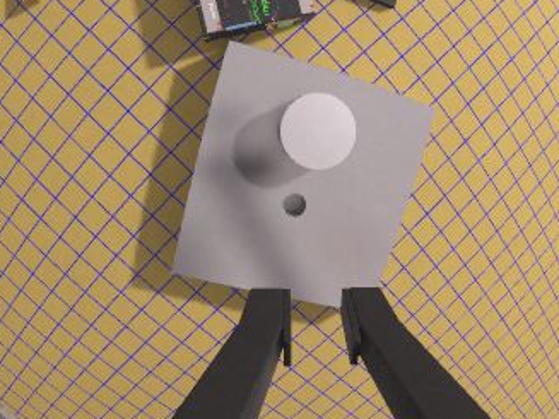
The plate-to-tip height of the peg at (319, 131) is 2 centimeters.
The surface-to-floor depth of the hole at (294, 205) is 2 centimeters.
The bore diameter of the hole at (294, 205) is 2 centimeters.
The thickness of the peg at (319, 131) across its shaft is 5 centimeters.
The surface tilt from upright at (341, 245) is 90°.
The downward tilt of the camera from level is 75°.
